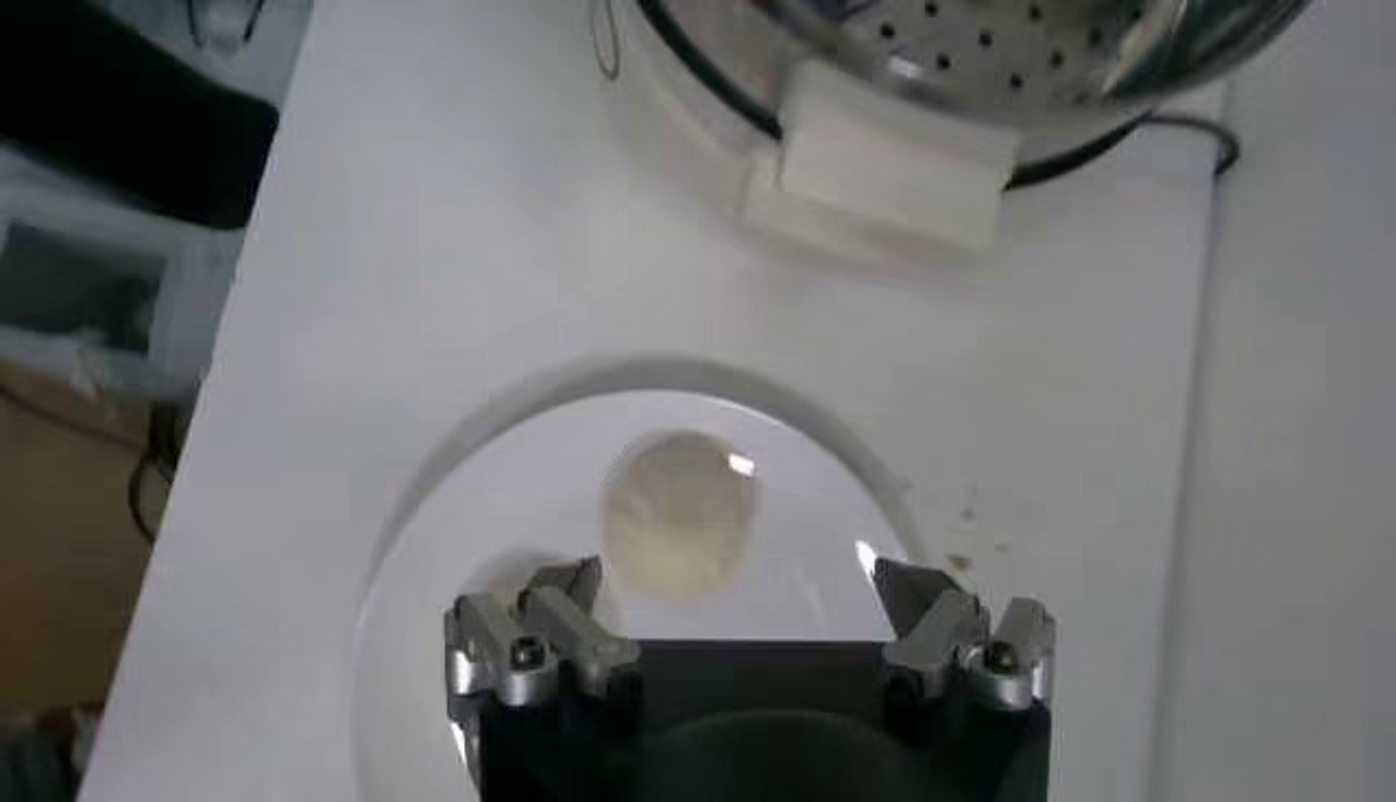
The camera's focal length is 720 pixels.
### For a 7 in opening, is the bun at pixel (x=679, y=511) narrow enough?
Yes.

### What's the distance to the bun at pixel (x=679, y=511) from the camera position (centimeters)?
39.5 cm.

